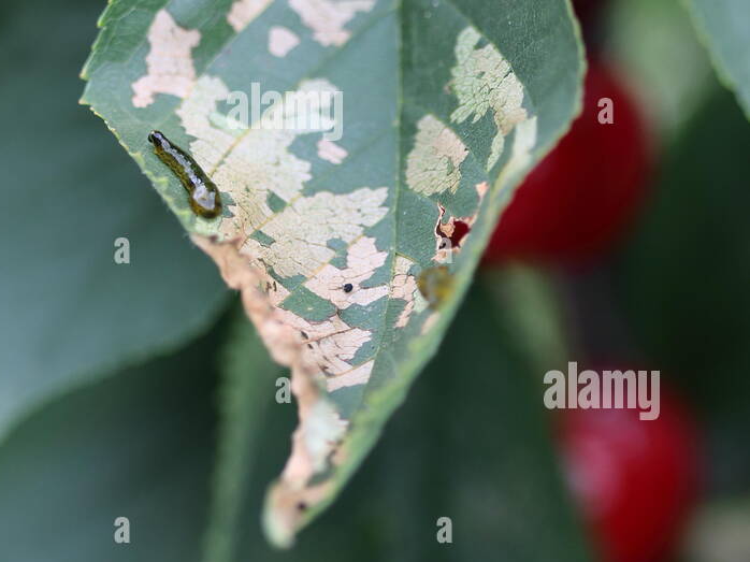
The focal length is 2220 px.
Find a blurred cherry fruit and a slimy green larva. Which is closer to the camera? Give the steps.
Blurred cherry fruit: pixel (580, 182), depth ≈ 29.0 cm
Slimy green larva: pixel (189, 176), depth ≈ 20.0 cm
Comparison: 20.0 < 29.0
Closer to the camera: slimy green larva
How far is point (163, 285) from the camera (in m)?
0.26
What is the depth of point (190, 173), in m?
0.20
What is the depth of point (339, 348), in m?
0.19
